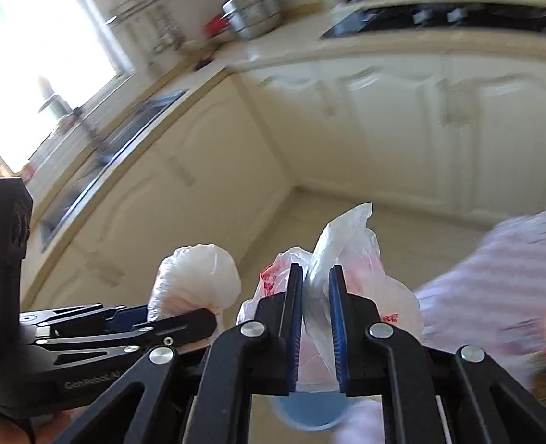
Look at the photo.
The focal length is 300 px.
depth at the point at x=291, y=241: 1.41 metres
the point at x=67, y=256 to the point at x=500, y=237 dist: 1.06 metres
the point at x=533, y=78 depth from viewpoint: 0.43 metres
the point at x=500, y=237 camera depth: 0.30 metres
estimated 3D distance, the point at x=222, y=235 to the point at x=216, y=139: 0.40 metres
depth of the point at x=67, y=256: 0.77 metres
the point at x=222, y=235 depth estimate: 1.25 metres
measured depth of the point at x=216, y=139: 1.11 metres
